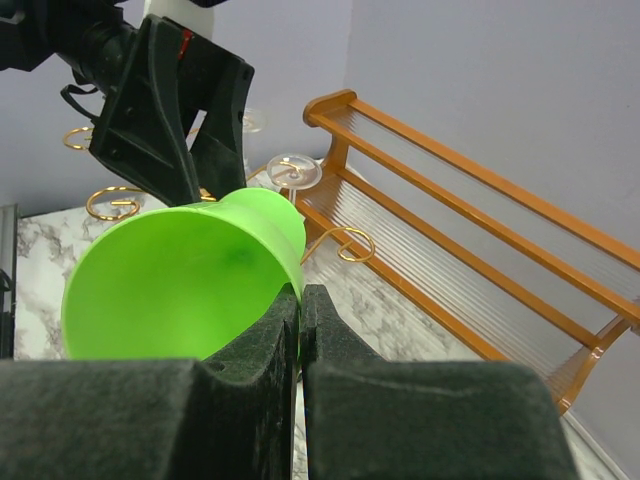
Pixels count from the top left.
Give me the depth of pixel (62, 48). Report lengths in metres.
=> roughly 0.272 metres
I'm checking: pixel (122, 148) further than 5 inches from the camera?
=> yes
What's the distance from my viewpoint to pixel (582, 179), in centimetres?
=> roughly 51.4 centimetres
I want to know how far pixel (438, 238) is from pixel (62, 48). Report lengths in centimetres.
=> roughly 52.1 centimetres
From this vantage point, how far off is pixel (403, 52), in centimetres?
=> roughly 75.4 centimetres
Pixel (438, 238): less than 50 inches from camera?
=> yes
